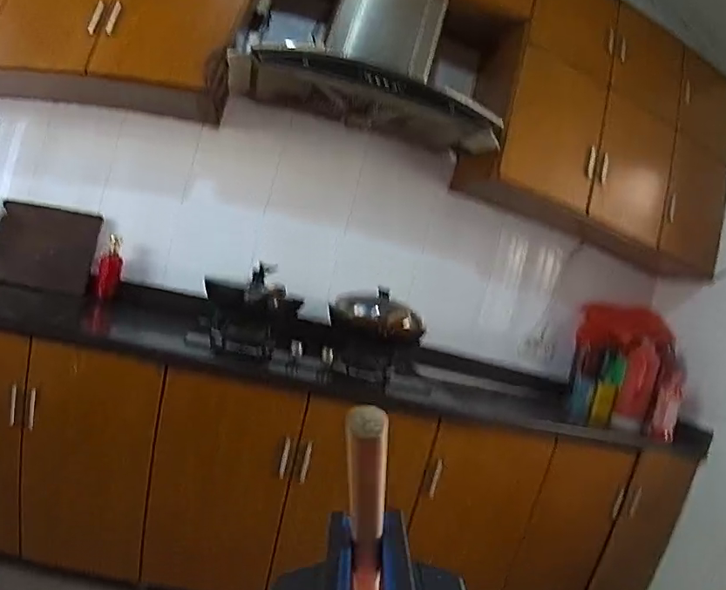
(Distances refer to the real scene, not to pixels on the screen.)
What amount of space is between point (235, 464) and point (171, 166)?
1067 millimetres

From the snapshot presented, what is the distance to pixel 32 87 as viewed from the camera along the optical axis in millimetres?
1473

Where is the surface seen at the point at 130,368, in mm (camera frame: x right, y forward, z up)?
(-581, 1242, -165)

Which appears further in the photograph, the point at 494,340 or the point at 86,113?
the point at 494,340

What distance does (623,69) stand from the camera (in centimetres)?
175.2

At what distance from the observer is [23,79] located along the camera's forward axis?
4.533ft

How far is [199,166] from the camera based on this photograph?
1.798 m

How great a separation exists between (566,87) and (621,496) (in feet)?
4.729

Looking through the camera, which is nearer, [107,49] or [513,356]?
[107,49]

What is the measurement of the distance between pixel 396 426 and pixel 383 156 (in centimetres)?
101.9

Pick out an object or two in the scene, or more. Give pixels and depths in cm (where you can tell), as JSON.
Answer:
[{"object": "range hood", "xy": [377, 56]}, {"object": "brown wooden chopstick", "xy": [366, 465], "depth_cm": 9.4}, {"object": "dark counter", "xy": [37, 313], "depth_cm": 128.2}, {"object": "wok", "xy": [377, 317], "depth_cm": 159.0}]

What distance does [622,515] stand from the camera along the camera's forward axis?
1618 millimetres

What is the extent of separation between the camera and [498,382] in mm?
2079

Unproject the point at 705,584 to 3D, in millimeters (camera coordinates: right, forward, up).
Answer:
(1282, 1460, -996)

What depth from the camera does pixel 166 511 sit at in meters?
1.284

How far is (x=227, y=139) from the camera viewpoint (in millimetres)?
1815

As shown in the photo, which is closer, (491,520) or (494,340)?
(491,520)

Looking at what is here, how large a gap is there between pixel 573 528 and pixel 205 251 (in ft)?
5.188
